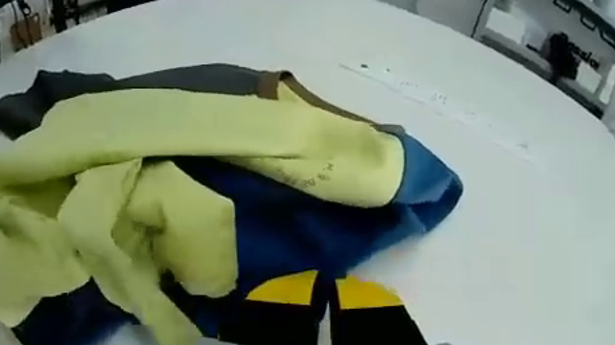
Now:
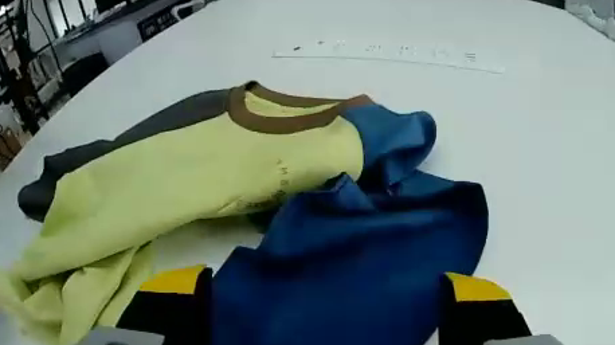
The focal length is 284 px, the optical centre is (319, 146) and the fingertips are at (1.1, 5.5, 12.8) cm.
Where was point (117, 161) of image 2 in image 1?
[119, 102]
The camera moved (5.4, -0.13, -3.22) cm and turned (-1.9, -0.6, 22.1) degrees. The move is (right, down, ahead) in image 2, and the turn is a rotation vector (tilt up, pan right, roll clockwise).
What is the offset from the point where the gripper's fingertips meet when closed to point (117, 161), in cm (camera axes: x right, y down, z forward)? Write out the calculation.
Match in image 1: (119, 102)
Lens distortion: too large to triangulate
Depth ≈ 22.1 cm
Right of the camera ≈ -19.3 cm
Down from the camera ≈ 1.5 cm
From the fingertips = (right, down, depth) - fingertips = (-19.3, 1.5, 22.1) - (1.1, 5.5, 12.8) = (-20.4, -4.0, 9.3) cm
Would the fingertips close on that exact spot? no
